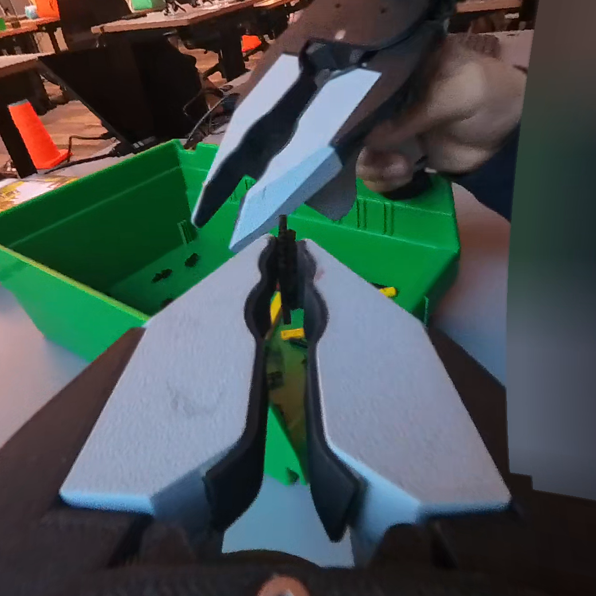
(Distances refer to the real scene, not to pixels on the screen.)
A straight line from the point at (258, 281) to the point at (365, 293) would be 2.5 cm long.
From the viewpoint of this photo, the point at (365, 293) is 10.7 cm away.
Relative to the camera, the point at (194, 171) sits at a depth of 45.5 cm.
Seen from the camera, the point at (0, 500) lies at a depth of 6.4 cm.
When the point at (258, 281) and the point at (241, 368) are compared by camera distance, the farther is the point at (258, 281).
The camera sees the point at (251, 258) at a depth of 11.7 cm.
